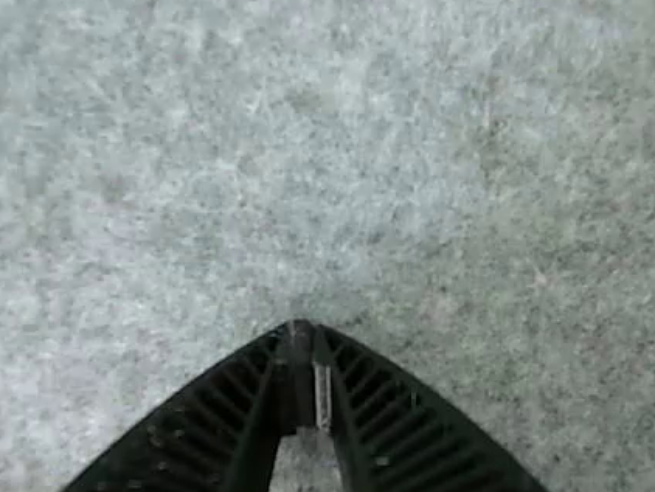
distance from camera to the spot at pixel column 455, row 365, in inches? 4.7 in.
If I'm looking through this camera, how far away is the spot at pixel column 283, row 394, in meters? 0.111 m.
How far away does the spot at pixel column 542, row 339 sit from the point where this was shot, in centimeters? 11.8 cm.
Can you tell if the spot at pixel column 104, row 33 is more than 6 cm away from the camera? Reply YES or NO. YES.
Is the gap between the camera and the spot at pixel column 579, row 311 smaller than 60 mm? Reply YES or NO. NO.
